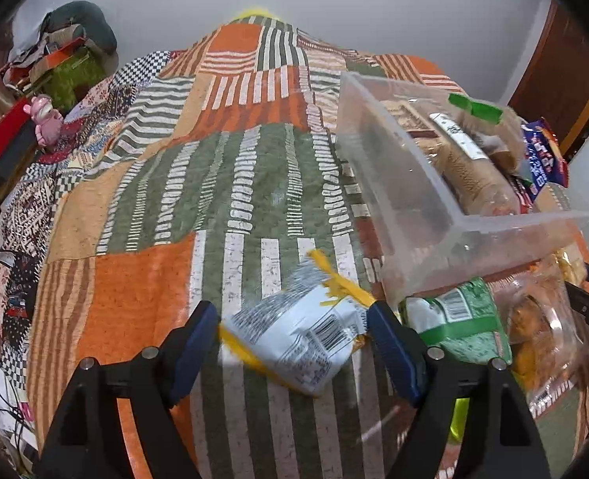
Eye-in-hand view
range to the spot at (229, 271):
139 mm.
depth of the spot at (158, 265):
144 mm.
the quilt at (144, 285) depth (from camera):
141 mm.
